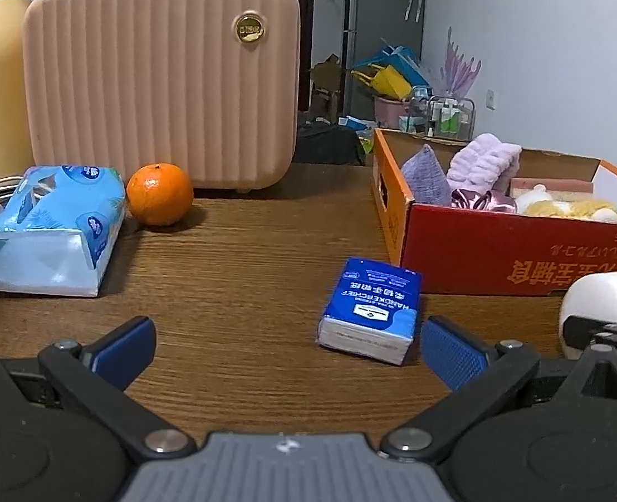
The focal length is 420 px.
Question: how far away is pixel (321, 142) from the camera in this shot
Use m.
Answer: Approximately 1.187 m.

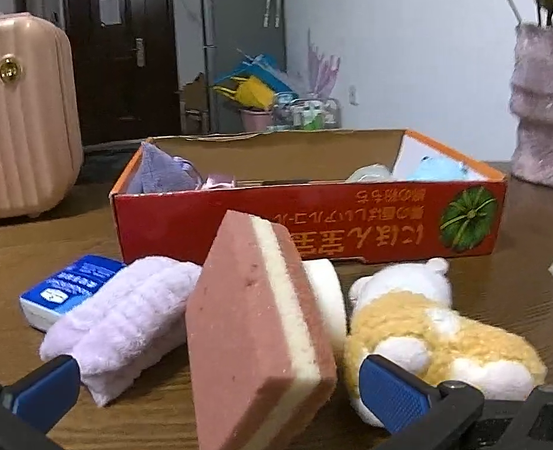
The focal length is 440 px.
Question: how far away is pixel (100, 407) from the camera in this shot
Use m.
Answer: Approximately 0.205 m.

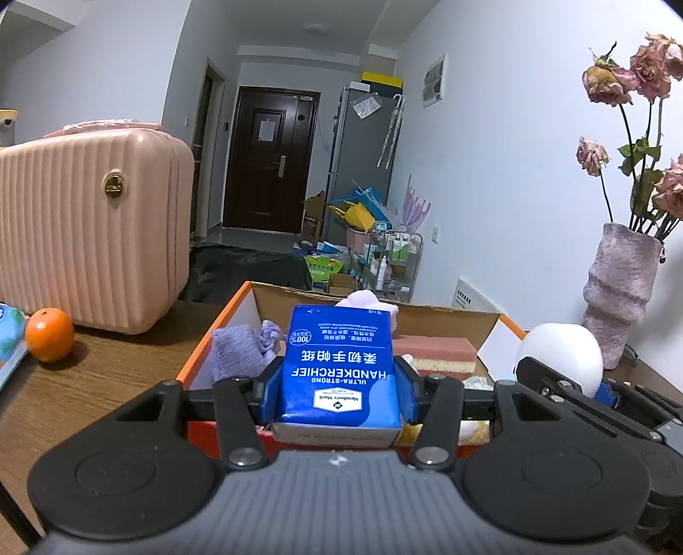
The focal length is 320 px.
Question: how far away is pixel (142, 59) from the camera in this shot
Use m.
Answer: Approximately 1.739 m.

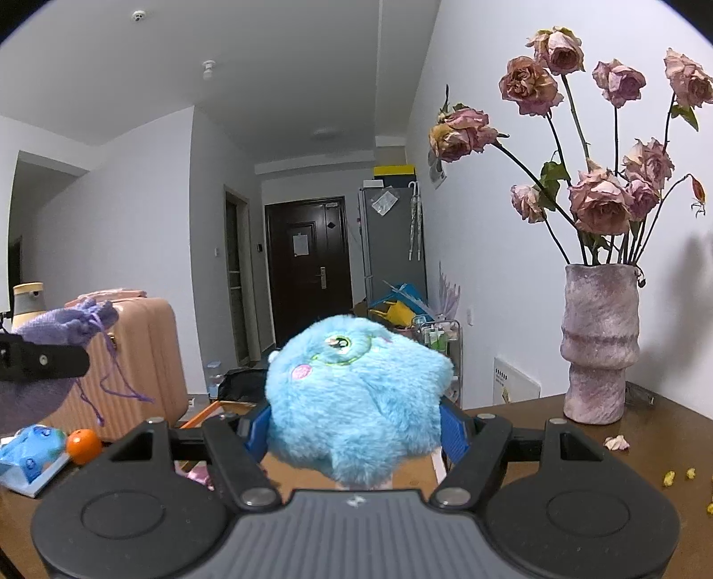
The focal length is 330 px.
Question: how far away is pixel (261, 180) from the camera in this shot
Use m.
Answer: Approximately 4.479 m.

